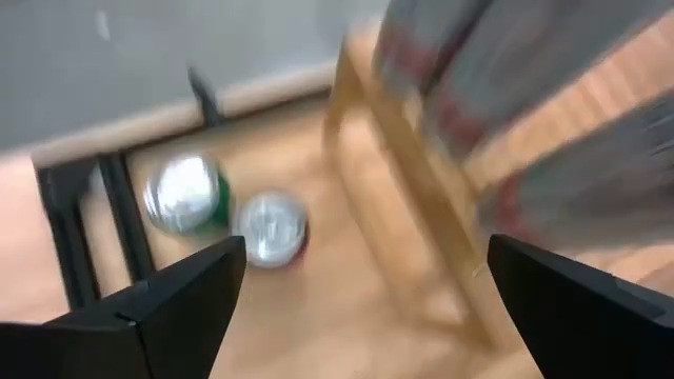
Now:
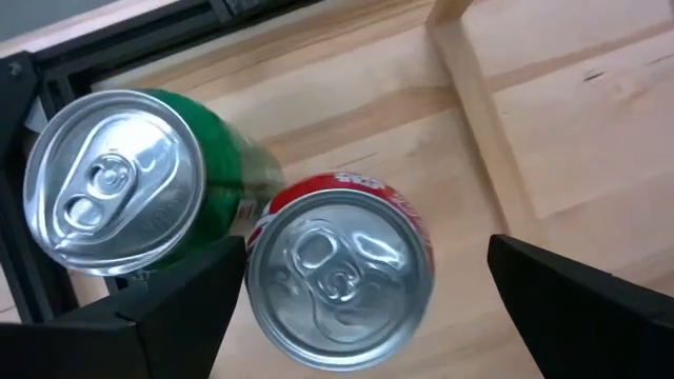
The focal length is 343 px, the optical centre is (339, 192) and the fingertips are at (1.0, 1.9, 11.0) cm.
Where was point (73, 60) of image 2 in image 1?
[121, 150]
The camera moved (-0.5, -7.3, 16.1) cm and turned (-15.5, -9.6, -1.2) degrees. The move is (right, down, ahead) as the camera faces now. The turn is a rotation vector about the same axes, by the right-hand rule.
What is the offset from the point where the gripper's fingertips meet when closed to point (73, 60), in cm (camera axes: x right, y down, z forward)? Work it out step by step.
Match in image 1: (121, 150)
Lens distortion: small
Without the rotation = (121, 150) rotated by (15.5, 9.6, 1.2) degrees = (185, 54)
Shift in x = 185 − 73 = 112 px
Pixels from centre = 185 − 339 = -154 px
Depth = (focal length × move right − pixels from centre × move ahead) ÷ shift = (343 × (-0.5) − (-154) × 16.1) ÷ 112 = (-171.5 − (-2479.4)) ÷ 112 = 2307.9 ÷ 112 = 20.6 cm
Right of the camera ≈ -16.2 cm
Down from the camera ≈ -8.0 cm
Offset = (right, down, depth) − fingertips = (-16.2, -8.0, 20.6) − (1.0, 1.9, 11.0) = (-17.2, -9.9, 9.6) cm
Between the fingers? no
